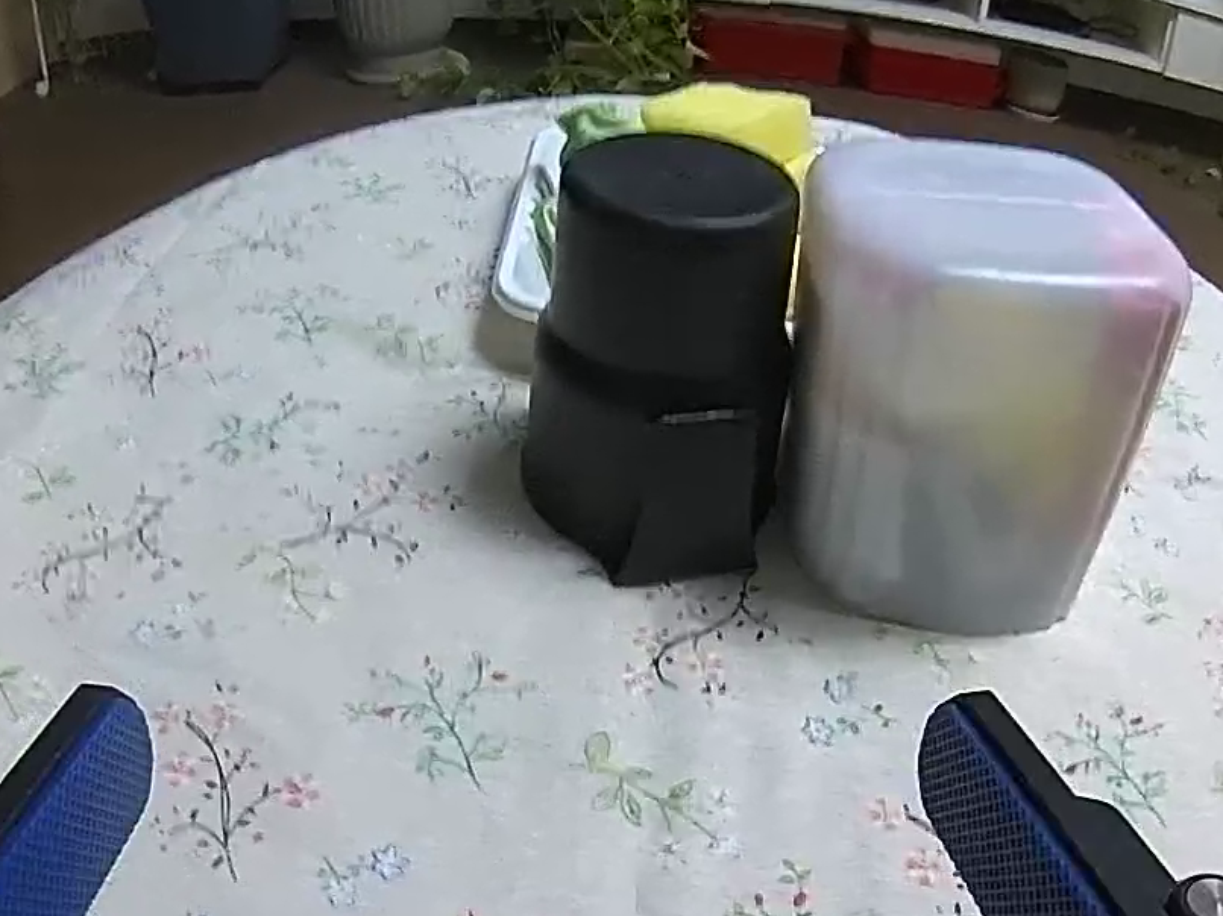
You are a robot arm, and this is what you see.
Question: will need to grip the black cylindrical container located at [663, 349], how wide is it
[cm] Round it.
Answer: approx. 8 cm

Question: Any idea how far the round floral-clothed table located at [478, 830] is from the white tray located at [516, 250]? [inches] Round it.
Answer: approx. 9 in

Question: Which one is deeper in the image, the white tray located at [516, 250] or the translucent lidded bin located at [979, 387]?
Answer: the white tray

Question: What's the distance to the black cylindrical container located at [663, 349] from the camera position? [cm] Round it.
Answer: approx. 25 cm

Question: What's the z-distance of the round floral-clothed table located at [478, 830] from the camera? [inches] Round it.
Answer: approx. 9 in

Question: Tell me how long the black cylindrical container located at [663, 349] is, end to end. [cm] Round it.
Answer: approx. 14 cm

